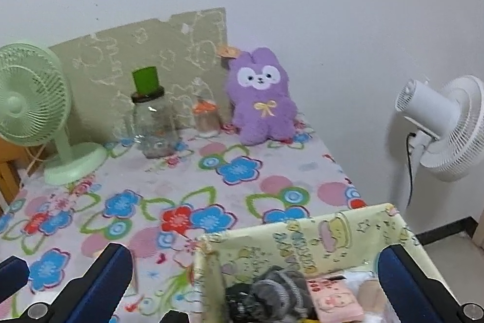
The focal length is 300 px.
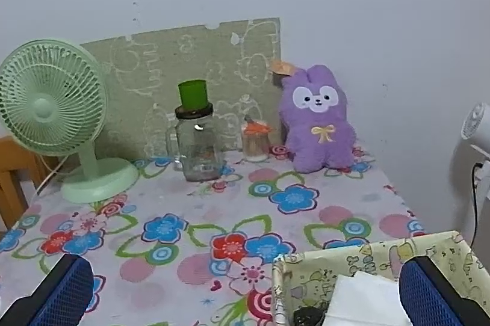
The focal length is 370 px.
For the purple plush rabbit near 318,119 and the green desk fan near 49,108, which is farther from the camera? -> The purple plush rabbit
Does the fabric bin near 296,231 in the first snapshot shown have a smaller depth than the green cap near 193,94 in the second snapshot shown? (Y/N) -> Y
